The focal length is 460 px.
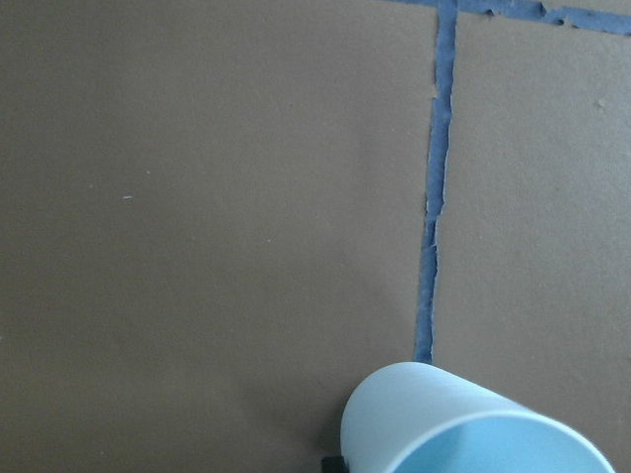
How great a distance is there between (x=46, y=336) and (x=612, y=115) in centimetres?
27.9

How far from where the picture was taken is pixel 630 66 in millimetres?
227

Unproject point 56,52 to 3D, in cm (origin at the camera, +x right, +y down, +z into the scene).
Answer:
(-11.0, -7.8, 19.5)

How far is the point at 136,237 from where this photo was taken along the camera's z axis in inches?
7.76

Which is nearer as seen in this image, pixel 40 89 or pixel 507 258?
pixel 40 89

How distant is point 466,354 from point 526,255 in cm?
5.5

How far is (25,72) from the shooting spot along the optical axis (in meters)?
0.193

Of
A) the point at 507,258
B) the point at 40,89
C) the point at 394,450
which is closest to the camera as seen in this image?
the point at 394,450

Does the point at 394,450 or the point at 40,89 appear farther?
the point at 40,89

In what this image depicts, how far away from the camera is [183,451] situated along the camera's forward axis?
7.78 inches

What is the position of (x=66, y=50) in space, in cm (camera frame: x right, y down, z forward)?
(-10.5, -7.9, 19.5)

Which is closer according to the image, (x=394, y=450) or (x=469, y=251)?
(x=394, y=450)

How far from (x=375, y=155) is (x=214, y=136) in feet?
0.236

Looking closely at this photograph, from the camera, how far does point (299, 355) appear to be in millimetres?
204

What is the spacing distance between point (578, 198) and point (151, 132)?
201 millimetres

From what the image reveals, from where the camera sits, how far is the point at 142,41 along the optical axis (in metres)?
0.199

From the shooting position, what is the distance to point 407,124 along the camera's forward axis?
212mm

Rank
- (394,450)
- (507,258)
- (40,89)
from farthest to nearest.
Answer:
1. (507,258)
2. (40,89)
3. (394,450)

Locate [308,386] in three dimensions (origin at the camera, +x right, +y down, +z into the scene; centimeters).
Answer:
(-0.3, 6.6, 20.4)

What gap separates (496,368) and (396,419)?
0.070 meters

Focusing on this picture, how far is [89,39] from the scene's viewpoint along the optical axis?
0.197 meters

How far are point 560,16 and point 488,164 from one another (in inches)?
3.23

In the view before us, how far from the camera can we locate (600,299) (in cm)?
22.2
